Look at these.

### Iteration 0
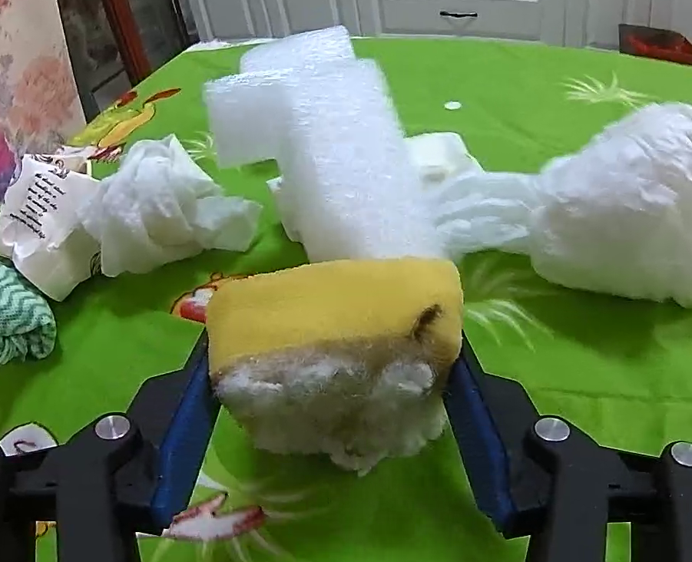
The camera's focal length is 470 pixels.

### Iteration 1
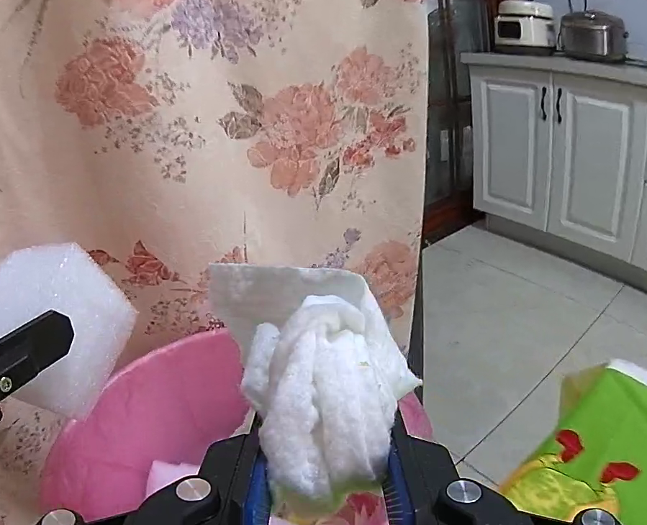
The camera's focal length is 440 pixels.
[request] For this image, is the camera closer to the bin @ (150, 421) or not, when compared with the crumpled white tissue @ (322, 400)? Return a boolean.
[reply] False
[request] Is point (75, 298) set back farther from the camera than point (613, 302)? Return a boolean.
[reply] False
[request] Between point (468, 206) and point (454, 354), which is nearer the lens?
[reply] Point (454, 354).
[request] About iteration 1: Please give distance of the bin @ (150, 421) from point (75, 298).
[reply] Roughly 20.5 centimeters.
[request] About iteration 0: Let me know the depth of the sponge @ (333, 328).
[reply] Roughly 9.9 centimeters.
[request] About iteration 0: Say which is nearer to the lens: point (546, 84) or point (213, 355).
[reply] Point (213, 355).
